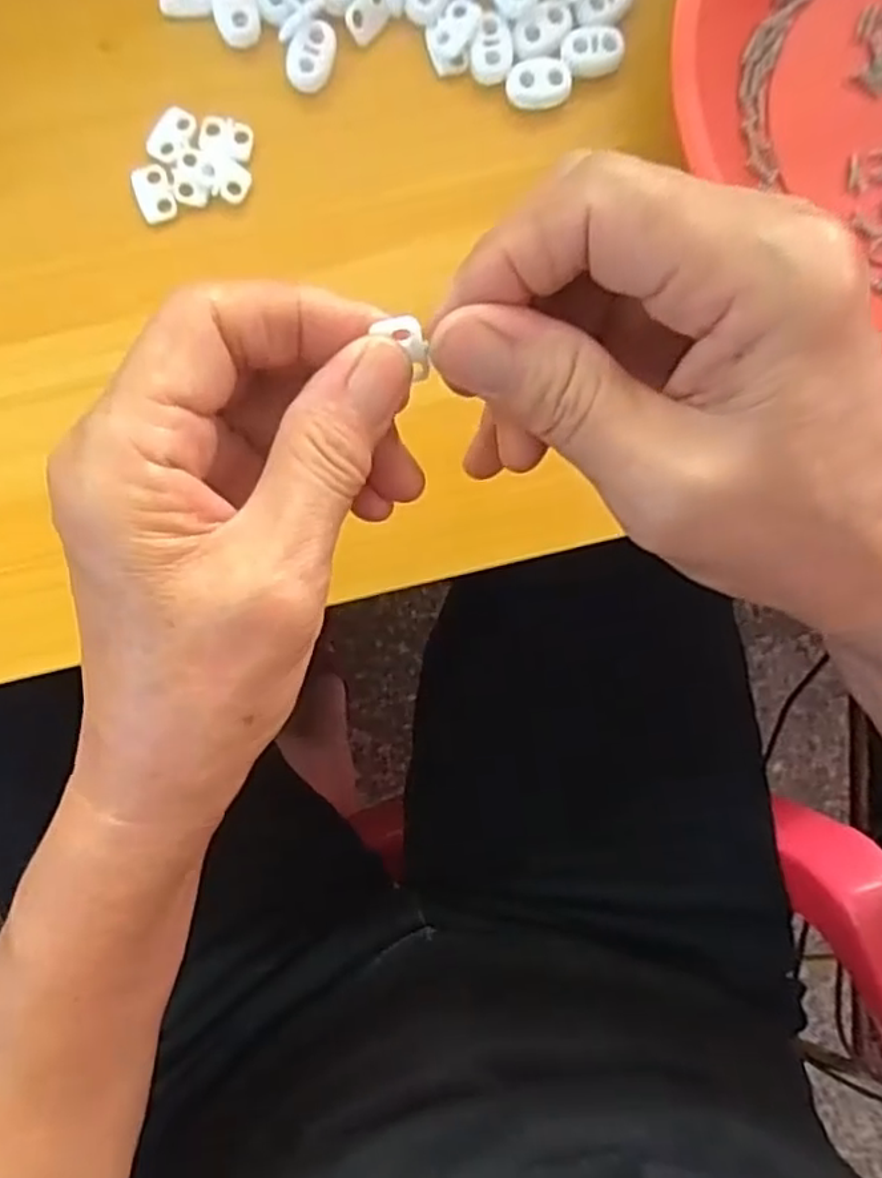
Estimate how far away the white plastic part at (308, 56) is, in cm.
26.5
